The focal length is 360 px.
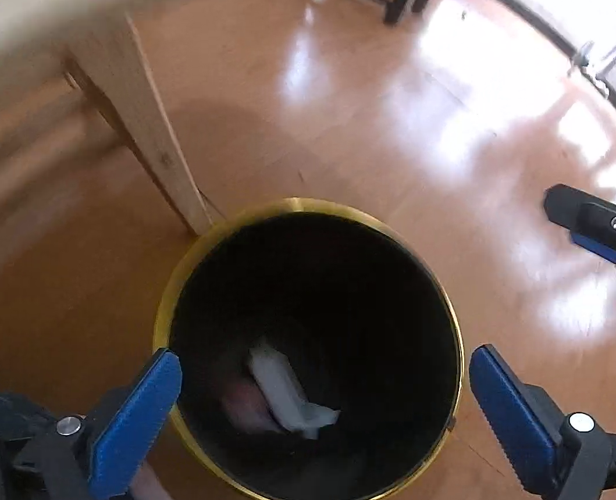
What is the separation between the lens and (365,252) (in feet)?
1.152

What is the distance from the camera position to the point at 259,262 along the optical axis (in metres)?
0.351

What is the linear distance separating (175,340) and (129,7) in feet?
0.753

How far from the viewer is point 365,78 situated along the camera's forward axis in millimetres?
892

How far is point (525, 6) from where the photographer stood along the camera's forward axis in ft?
6.900

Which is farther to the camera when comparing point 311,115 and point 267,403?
point 311,115

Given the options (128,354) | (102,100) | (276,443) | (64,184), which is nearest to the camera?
(102,100)

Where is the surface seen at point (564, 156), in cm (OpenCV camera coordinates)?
(98.6, -36.4, 109.0)

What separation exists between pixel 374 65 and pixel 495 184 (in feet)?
1.583

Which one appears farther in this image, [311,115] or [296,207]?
[311,115]

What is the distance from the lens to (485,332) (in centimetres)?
63.8

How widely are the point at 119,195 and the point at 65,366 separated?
31.1 centimetres

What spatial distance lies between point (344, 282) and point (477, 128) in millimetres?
815

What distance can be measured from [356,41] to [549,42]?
2359mm

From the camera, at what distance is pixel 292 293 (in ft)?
1.449

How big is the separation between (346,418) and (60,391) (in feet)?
1.394

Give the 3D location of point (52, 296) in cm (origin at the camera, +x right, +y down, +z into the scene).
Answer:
(-41.5, 7.4, 47.0)

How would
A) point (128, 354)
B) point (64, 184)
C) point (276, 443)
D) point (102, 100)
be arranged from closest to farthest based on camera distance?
1. point (102, 100)
2. point (276, 443)
3. point (128, 354)
4. point (64, 184)

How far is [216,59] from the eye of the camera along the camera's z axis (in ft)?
2.529

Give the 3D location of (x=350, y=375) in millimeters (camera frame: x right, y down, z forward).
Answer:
(57, 171, 463)

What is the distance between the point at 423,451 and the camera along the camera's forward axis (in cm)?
26.0

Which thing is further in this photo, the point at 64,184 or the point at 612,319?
the point at 612,319

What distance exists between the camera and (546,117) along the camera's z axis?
1.199 meters
